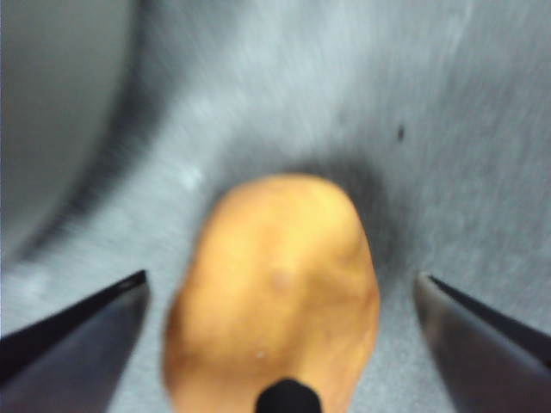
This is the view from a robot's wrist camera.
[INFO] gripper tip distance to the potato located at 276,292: 3 centimetres.
